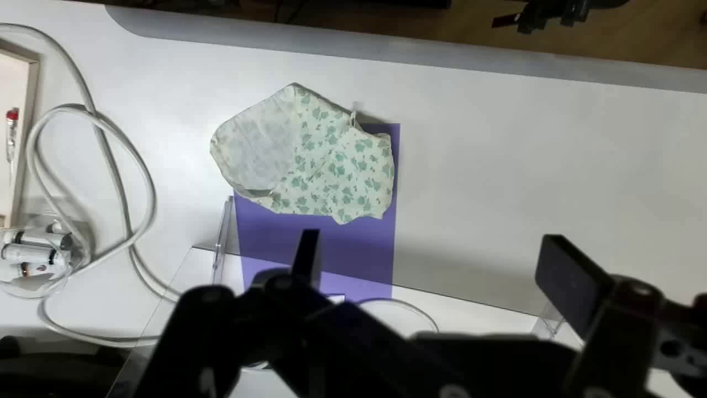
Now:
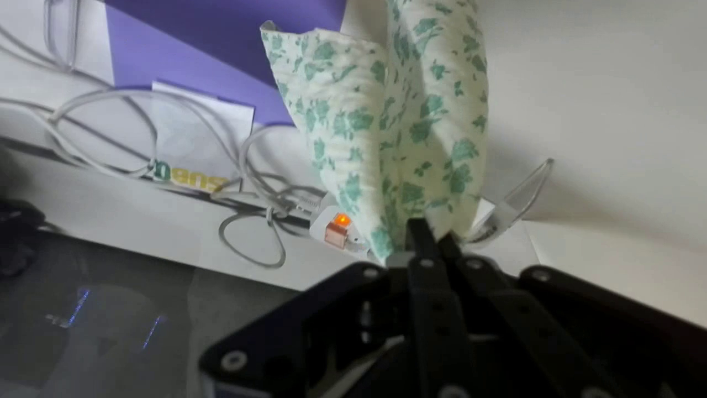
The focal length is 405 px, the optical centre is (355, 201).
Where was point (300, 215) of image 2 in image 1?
hidden
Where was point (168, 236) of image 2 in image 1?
out of view
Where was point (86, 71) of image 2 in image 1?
hidden
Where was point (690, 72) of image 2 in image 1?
[639, 193]
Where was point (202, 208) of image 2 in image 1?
hidden
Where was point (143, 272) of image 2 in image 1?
out of view
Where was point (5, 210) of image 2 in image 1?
out of view
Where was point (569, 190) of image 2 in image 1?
hidden
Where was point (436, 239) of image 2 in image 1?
on the gripper
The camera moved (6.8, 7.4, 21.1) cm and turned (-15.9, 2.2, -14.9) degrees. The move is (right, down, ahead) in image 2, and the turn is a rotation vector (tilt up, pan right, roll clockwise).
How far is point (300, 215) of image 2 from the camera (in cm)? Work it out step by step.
Match in image 1: hidden, so can't triangulate
Depth ≈ 64.1 cm
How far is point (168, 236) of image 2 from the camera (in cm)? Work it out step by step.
Match in image 1: out of view, so can't triangulate
Depth ≈ 67.6 cm
